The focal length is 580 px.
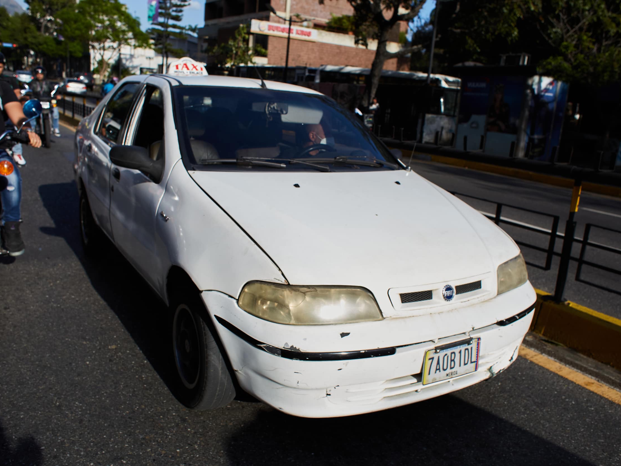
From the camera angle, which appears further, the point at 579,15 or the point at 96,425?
the point at 579,15

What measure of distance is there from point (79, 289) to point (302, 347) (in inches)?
116

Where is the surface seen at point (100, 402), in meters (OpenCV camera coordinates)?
(-1.08, 0.87, 3.00)

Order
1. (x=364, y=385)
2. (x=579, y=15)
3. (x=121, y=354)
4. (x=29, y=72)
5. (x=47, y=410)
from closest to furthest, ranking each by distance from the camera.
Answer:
(x=364, y=385)
(x=47, y=410)
(x=121, y=354)
(x=579, y=15)
(x=29, y=72)

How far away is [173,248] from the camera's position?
2.89 metres

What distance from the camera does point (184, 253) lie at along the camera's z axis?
2.78 metres

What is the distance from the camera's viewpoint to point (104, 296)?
449 centimetres

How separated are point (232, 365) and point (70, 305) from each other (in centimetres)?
225

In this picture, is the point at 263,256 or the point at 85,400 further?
the point at 85,400

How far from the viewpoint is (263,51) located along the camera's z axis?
58099 mm

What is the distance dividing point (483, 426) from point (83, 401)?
204 cm

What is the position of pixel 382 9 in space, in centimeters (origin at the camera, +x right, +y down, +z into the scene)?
(340, -1060, 2771)

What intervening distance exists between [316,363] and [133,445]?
99 cm

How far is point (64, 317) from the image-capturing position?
4.08 metres

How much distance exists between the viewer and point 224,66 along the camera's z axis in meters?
54.2

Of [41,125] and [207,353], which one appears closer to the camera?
[207,353]

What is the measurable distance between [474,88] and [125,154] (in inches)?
766

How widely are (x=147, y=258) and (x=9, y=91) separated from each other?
2.21 m

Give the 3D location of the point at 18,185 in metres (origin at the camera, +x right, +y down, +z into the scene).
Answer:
(-2.19, -0.36, 4.36)

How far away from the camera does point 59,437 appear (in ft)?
8.74

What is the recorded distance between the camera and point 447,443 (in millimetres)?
2780

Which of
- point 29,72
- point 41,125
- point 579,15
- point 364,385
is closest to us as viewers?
point 364,385

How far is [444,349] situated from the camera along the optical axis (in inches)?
97.8
